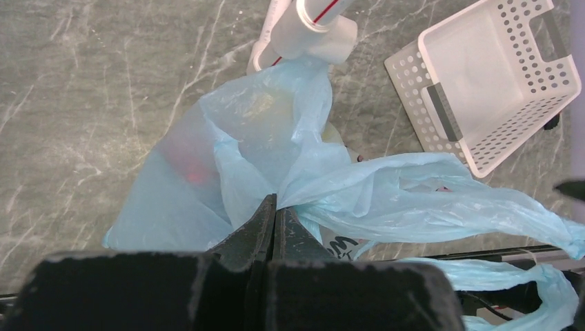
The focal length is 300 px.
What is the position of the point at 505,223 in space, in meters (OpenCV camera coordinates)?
(0.105, 0.028, 0.145)

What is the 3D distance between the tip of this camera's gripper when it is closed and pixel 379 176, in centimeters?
5.6

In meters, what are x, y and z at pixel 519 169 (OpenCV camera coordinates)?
(0.426, 0.004, 0.552)

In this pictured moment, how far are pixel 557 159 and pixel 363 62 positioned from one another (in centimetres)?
48.4

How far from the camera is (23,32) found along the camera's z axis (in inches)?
11.35

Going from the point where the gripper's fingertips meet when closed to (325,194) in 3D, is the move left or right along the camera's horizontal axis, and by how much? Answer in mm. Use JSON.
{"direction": "right", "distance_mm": 22}

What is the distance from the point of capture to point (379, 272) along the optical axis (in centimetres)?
3.3

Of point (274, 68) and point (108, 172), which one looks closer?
point (274, 68)

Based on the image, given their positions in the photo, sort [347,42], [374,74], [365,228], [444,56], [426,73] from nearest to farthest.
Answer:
[365,228], [347,42], [426,73], [374,74], [444,56]

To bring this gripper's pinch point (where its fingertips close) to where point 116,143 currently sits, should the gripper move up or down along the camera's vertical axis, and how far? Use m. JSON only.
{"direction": "up", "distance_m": 0.043}

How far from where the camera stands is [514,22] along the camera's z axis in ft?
1.66

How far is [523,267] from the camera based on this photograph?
1.741ft

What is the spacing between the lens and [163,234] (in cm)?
30.9

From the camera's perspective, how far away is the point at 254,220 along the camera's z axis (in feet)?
0.35

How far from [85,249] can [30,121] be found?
5.43 inches

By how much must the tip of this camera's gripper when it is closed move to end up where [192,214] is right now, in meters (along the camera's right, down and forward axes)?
(-0.096, 0.031, 0.157)

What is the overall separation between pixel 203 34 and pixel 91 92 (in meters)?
0.14

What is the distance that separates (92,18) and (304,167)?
1.012ft

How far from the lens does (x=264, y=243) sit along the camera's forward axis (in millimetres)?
87

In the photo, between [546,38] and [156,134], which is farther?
[546,38]

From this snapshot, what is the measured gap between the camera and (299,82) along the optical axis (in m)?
0.26

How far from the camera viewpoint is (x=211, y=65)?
1.157 feet

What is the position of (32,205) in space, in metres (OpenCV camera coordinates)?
(-0.254, 0.037, 0.287)

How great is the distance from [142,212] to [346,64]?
324 mm

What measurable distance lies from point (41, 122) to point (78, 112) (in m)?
0.03

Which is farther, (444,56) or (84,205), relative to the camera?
(444,56)

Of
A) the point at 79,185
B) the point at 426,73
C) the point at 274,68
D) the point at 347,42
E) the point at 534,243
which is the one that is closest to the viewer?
the point at 347,42
